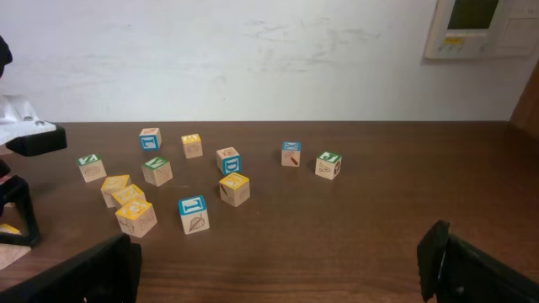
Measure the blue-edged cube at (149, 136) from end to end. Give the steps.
Actual span ≈ 4.1 cm
Endpoints: (149, 128), (151, 150)
Apparent span = √((151 - 149)² + (150 - 128)²) = 22 px
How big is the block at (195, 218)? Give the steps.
Actual span ≈ 4.2 cm
Endpoints: (190, 197), (198, 231)
Apparent span = √((198 - 190)² + (231 - 197)²) = 35 px
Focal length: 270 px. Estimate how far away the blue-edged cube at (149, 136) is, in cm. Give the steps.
Distance from the camera = focal length · actual span / apparent span = 270 · 4.1 / 22 = 50.3 cm
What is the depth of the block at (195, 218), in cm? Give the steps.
Distance from the camera = focal length · actual span / apparent span = 270 · 4.2 / 35 = 32.4 cm
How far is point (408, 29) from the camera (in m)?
0.534
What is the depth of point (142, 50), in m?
0.551
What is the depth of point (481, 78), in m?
0.584
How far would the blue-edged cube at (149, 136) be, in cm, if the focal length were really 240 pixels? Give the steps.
Distance from the camera = focal length · actual span / apparent span = 240 · 4.1 / 22 = 44.7 cm
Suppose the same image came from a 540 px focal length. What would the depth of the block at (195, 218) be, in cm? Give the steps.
Distance from the camera = focal length · actual span / apparent span = 540 · 4.2 / 35 = 64.8 cm
